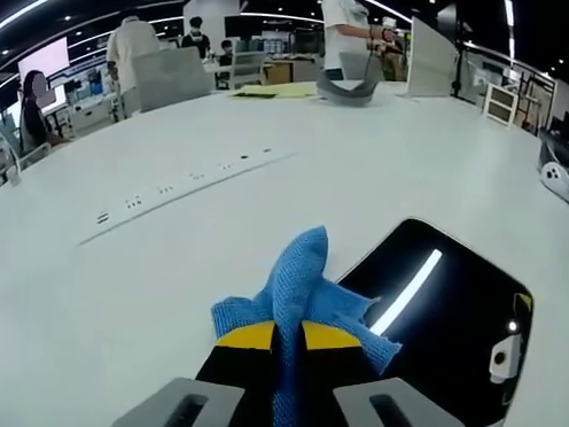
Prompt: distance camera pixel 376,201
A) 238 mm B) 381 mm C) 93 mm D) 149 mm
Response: A)

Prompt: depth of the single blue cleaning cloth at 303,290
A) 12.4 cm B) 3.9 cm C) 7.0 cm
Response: A)

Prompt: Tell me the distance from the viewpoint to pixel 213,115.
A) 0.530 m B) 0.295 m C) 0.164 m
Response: A)

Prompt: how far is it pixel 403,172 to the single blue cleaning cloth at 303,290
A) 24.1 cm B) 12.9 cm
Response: A)

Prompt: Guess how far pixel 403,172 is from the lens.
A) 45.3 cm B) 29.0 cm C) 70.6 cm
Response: B)

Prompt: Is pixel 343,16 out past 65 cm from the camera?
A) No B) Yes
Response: B)

